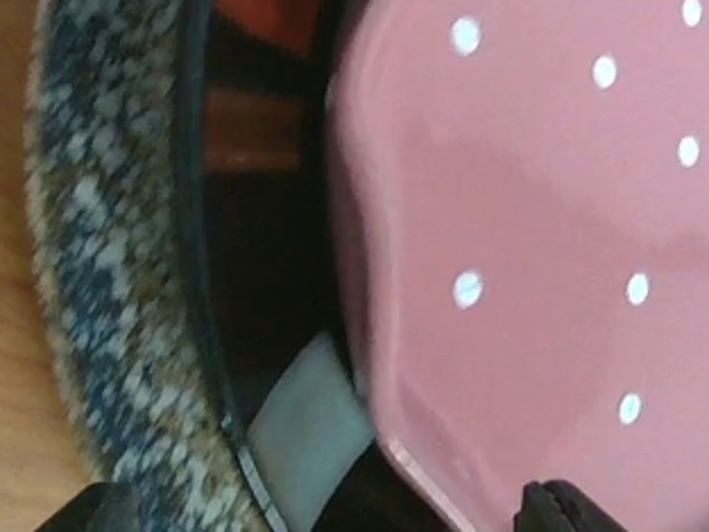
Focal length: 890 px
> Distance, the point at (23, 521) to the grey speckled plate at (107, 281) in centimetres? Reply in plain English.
The distance is about 4.7 cm.
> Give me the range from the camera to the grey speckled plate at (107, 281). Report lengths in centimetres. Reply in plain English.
About 13.8 cm from the camera.
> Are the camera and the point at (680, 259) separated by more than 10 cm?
Yes
